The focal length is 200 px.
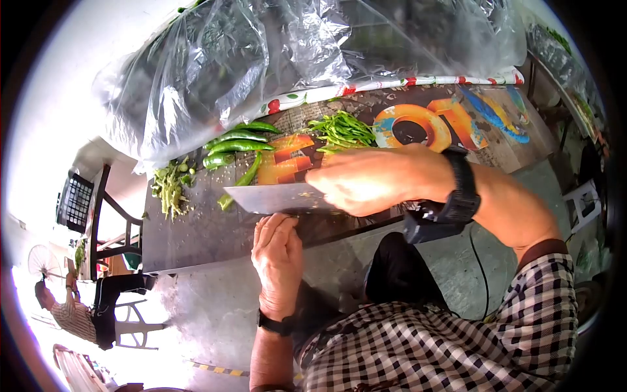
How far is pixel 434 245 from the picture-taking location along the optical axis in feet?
2.815

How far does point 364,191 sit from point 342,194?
0.025 metres

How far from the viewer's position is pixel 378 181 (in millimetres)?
156

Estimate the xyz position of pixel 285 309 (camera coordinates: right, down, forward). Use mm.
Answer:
(-39, 150, 252)

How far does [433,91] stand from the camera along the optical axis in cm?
33.8

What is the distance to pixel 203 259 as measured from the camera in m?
0.326

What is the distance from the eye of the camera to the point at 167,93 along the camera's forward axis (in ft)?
0.762

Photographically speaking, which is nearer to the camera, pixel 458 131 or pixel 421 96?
pixel 458 131

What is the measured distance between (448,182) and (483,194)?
0.038 meters

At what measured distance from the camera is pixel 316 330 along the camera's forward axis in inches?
16.81

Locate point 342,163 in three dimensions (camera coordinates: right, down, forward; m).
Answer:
(0.028, -0.037, 0.188)

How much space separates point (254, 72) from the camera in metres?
0.259

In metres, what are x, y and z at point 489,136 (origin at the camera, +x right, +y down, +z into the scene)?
(0.362, -0.135, 0.272)

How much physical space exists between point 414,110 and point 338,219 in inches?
10.50

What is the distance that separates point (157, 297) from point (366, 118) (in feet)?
6.065

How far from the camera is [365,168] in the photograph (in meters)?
0.166

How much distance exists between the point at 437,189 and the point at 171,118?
1.303 feet

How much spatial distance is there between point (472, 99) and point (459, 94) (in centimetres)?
3.6

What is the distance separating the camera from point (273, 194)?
0.255 m
